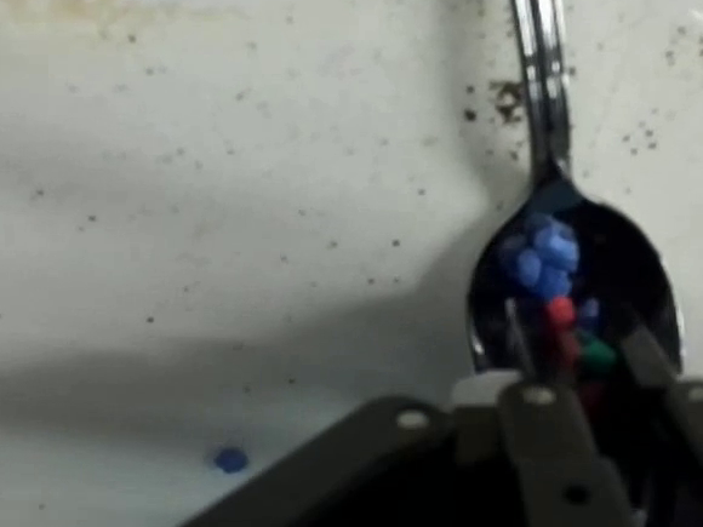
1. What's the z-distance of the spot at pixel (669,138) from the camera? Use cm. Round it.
17 cm.
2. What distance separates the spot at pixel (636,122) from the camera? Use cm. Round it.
16 cm.
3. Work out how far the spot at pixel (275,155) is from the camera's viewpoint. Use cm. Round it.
16 cm.
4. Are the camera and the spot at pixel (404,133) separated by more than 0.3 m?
No.
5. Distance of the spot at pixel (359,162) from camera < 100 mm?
No.
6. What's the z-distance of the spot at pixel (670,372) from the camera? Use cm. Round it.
13 cm.
